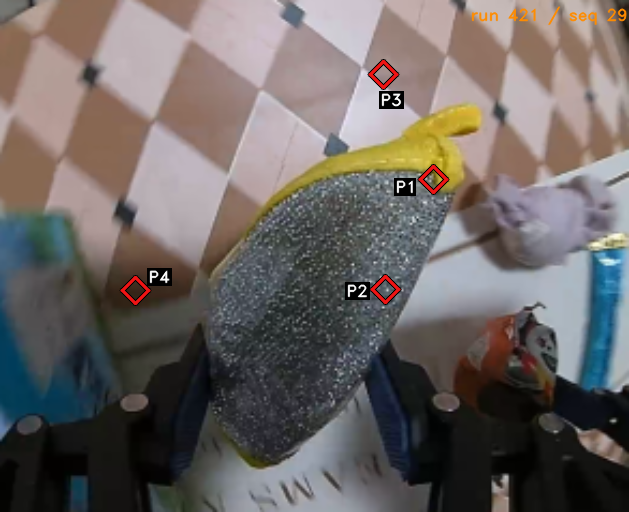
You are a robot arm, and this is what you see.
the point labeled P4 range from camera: 7.1 in
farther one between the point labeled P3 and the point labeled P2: the point labeled P3
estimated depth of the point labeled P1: 3.6 in
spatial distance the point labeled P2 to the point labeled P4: 5.7 in
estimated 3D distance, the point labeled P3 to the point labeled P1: 5.0 in
